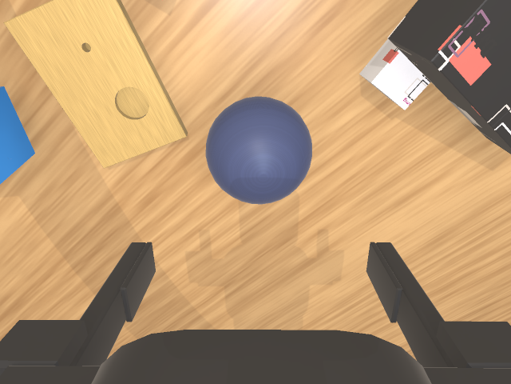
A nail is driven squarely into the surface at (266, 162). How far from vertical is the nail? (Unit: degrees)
12°
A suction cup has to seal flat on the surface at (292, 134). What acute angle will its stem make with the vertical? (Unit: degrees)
51°
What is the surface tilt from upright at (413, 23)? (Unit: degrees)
16°
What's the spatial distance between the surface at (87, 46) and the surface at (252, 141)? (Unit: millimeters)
120 mm
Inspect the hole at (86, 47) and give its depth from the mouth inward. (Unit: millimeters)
6 mm
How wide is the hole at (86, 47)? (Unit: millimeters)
5 mm
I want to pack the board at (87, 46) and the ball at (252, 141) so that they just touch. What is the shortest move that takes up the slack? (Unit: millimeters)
21 mm
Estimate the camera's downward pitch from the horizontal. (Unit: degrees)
58°
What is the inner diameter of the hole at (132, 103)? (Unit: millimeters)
21 mm
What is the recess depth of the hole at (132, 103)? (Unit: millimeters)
4 mm
